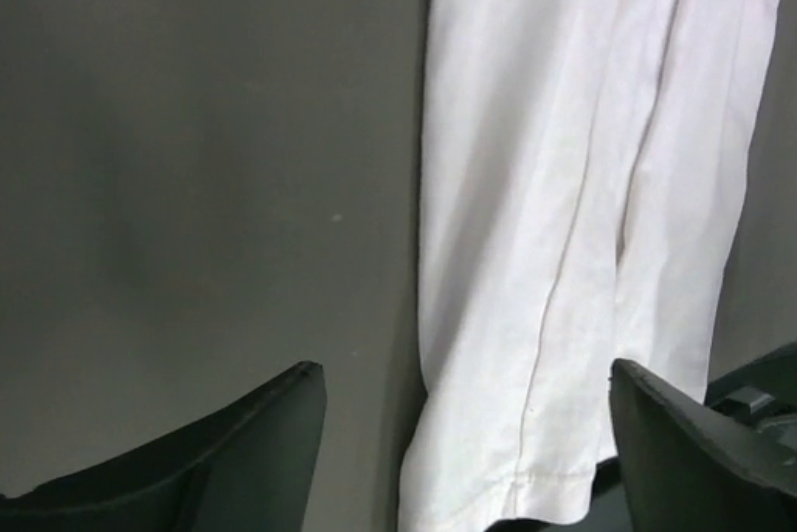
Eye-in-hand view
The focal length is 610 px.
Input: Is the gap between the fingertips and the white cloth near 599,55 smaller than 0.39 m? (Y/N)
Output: Y
